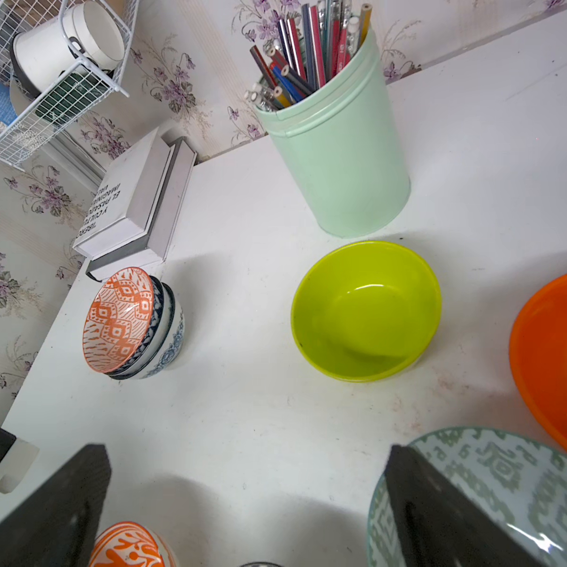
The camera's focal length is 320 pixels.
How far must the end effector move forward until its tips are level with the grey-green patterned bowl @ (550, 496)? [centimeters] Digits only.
3.3
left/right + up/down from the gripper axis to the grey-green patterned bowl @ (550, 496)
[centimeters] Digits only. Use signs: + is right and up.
+14.9, -6.7
